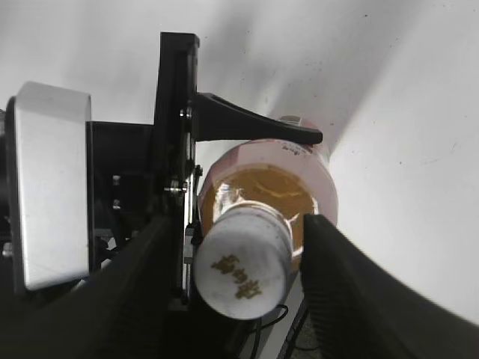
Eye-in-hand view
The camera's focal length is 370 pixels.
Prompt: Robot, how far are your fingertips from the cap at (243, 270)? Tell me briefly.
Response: Distance from the claw tips to the cap at (243, 270) is estimated at 0.015 meters.

